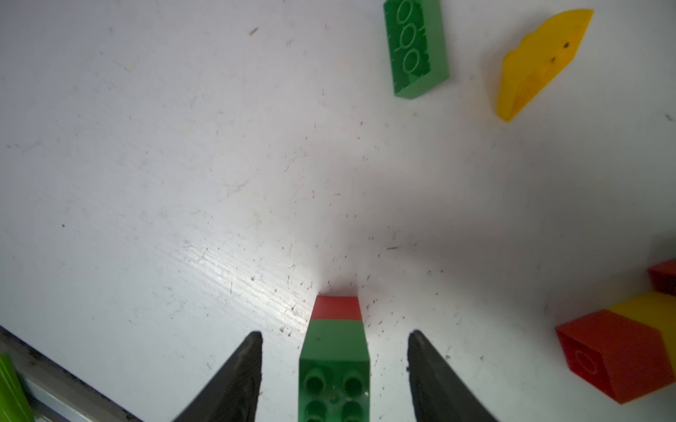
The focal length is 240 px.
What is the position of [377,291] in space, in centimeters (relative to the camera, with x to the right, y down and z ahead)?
(3.2, 5.9, 18.0)

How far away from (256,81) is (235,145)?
0.162 ft

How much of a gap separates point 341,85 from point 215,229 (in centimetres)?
14.1

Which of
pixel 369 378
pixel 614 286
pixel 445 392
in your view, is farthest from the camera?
pixel 614 286

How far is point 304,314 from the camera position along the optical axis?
0.180 metres

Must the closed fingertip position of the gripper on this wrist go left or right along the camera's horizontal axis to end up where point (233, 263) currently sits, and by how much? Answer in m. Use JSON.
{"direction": "left", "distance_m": 0.079}

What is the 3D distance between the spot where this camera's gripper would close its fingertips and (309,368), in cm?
2.0

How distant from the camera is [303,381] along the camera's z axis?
0.101 metres

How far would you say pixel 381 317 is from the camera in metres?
0.180

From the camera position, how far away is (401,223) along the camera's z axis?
18.0cm

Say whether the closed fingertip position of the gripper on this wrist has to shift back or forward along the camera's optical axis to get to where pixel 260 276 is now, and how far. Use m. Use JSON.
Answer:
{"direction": "forward", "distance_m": 0.086}

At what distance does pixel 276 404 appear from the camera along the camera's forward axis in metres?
0.180

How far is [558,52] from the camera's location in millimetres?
152

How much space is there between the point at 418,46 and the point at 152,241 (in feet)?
0.763

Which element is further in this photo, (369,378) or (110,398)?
(110,398)

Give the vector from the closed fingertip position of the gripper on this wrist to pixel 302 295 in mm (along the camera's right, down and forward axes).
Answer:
(-26, 11, 85)

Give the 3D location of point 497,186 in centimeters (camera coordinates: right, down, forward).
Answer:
(12.2, -1.5, 17.9)

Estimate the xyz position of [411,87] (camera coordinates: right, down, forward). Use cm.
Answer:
(5.1, -7.7, 16.1)

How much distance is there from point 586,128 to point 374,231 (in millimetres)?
175

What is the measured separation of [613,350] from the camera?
0.146 metres

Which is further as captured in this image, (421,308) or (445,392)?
(421,308)

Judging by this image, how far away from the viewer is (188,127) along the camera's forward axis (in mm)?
183

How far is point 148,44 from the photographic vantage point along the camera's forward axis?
184 millimetres

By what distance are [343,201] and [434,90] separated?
10.5cm

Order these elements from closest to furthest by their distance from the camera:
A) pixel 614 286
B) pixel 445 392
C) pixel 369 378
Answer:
1. pixel 445 392
2. pixel 369 378
3. pixel 614 286

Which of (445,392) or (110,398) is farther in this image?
(110,398)

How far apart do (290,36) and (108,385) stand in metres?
0.287
